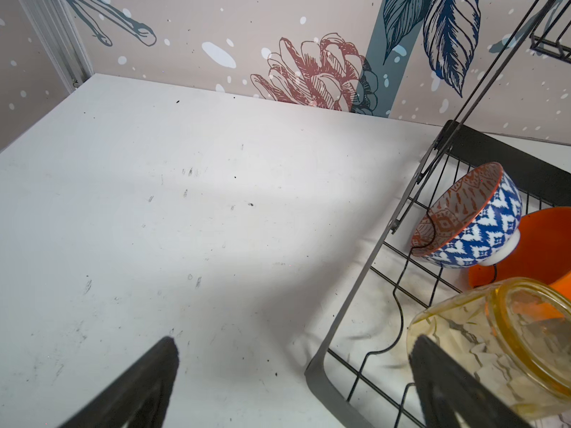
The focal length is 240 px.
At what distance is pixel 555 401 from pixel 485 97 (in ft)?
1.875

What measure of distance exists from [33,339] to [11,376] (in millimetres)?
24

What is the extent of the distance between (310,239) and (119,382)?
23.5cm

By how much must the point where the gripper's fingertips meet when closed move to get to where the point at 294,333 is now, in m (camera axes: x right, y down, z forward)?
(0.007, 0.056, 0.134)

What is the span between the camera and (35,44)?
40.7 cm

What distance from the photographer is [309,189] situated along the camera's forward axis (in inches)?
13.48

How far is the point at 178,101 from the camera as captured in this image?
17.12 inches

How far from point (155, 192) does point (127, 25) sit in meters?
0.336

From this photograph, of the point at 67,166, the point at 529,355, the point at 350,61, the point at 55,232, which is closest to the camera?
the point at 529,355

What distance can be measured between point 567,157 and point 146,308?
80.2 cm

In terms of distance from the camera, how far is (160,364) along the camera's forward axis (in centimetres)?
8.6

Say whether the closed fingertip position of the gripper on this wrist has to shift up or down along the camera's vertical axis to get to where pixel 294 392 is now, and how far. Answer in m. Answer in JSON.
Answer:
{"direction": "down", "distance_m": 0.089}

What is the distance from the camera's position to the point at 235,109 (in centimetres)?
44.1

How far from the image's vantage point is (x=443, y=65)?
0.456 metres

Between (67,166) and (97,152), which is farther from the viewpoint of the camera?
(97,152)

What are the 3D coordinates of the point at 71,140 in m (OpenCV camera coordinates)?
(-0.300, -0.097, 0.344)

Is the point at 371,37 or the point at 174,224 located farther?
the point at 371,37

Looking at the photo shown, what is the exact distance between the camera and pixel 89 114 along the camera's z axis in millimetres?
382

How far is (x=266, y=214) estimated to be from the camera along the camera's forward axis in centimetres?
30.7

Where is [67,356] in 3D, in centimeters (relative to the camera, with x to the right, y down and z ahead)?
(-17.5, 10.7, 20.0)

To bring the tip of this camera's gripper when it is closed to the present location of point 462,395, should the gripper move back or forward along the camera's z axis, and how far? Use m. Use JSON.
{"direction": "back", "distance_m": 0.031}

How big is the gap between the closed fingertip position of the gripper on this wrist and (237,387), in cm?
14.0

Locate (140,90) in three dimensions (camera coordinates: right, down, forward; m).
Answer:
(-0.262, -0.208, 0.438)

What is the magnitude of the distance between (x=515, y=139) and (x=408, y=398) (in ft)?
1.930

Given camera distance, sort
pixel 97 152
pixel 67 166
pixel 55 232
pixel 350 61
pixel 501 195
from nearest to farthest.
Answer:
pixel 501 195 → pixel 55 232 → pixel 67 166 → pixel 97 152 → pixel 350 61

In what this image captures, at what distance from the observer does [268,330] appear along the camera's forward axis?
22.8 cm

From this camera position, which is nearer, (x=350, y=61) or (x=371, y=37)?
(x=371, y=37)
